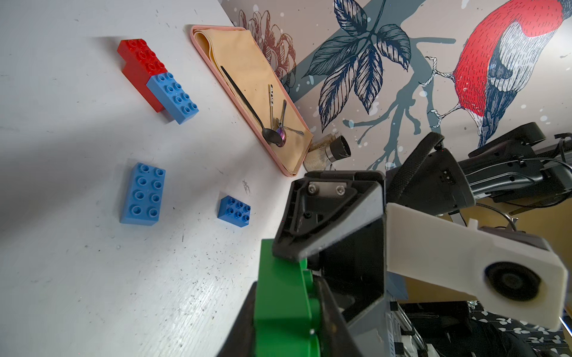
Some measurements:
[request] In a mirrored, selfie-style preview of this shot, which way from the studs-up blue brick seen at 141,208 is the blue lego brick seen at 233,210: right or left?
[reply] left
[request] To tow the studs-up blue brick seen at 141,208 farther from the blue lego brick seen at 233,210, which way should the robot drag it, right or left?
[reply] left
